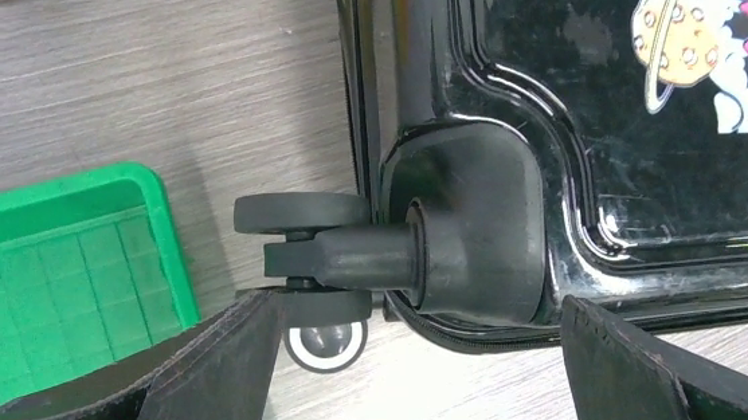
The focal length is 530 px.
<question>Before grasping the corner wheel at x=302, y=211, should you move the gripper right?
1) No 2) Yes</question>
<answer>1</answer>
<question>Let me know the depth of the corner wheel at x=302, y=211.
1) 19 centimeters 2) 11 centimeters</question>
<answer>1</answer>
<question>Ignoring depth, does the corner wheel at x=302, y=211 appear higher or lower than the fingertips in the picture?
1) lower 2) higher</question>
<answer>2</answer>
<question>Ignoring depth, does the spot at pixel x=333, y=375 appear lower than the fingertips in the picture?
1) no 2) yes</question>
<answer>2</answer>
